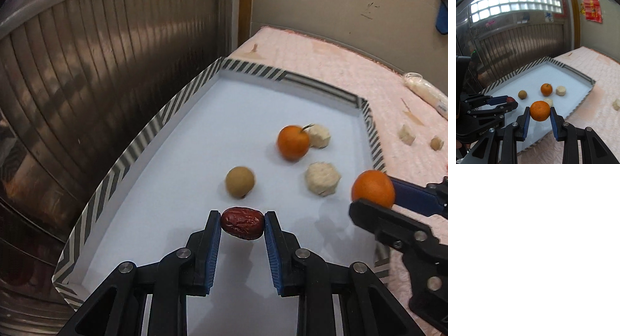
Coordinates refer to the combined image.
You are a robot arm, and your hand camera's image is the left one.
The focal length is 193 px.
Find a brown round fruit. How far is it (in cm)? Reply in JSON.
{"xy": [239, 181], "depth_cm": 14.8}
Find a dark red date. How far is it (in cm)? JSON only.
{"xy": [242, 222], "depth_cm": 11.3}
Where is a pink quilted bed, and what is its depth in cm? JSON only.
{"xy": [331, 66], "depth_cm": 35.7}
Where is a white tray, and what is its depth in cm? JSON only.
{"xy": [193, 168], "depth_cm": 17.6}
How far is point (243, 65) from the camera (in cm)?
24.5
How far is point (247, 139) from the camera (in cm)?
20.0
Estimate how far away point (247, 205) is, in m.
0.158
